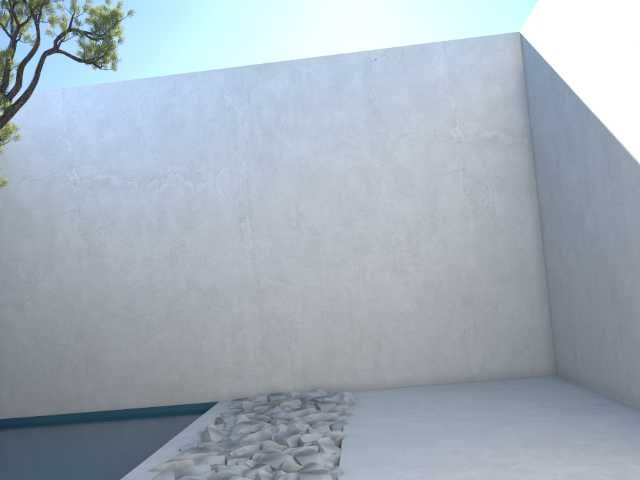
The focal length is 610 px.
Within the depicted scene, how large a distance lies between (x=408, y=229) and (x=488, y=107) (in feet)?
3.85

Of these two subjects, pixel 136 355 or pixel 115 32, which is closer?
pixel 115 32

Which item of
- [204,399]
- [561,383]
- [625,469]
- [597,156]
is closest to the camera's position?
[625,469]

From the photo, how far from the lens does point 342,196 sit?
199 inches

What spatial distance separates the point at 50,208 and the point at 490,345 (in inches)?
150

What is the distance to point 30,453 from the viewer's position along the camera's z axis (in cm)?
385

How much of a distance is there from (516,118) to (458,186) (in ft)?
2.33

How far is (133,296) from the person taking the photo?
5088mm

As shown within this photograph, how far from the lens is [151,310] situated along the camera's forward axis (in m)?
5.07

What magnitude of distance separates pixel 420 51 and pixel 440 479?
3659mm

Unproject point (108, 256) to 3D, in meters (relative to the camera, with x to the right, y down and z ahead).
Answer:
(-1.78, 0.14, 5.13)

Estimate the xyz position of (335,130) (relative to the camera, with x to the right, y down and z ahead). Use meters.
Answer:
(0.13, -0.89, 5.10)

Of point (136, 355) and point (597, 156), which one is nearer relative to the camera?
point (597, 156)

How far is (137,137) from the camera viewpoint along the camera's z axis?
520 centimetres

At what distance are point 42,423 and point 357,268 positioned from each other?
9.49 feet

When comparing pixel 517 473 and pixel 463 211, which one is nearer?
pixel 517 473

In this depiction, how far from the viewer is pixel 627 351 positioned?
3.50 meters

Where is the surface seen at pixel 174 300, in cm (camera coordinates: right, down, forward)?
(-121, 50, 506)

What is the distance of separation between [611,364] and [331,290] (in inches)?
83.6

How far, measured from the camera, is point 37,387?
5073mm

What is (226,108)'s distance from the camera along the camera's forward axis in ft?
17.0

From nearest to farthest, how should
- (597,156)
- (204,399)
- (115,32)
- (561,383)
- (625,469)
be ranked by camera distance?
(625,469)
(115,32)
(597,156)
(561,383)
(204,399)

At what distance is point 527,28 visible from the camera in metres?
4.87
